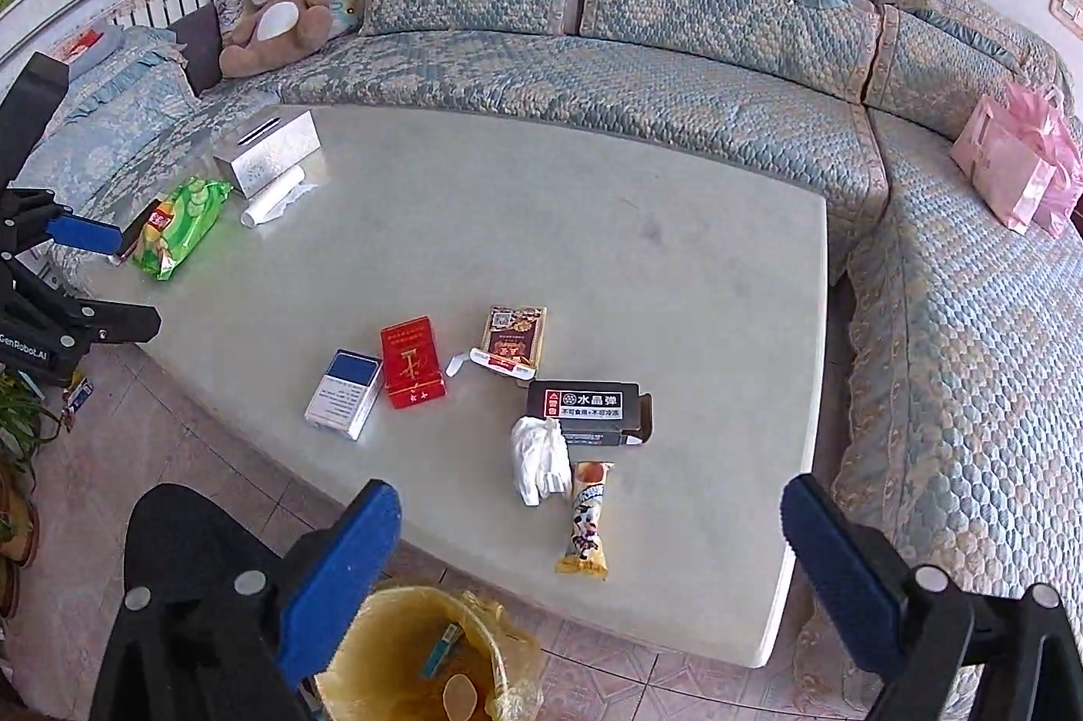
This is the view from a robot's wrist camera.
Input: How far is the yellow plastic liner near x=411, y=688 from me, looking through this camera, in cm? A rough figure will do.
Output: That's 54 cm.
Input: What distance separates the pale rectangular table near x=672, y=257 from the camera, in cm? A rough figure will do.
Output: 57 cm.
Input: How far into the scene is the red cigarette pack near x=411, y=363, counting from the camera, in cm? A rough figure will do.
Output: That's 44 cm.
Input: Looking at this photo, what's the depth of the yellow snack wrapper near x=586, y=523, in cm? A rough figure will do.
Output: Roughly 35 cm.
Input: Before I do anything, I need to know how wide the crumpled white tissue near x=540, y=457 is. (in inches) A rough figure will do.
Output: I'd put it at 2 in.
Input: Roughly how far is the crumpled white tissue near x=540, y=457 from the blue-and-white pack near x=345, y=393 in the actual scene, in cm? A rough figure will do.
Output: Estimated: 21 cm.
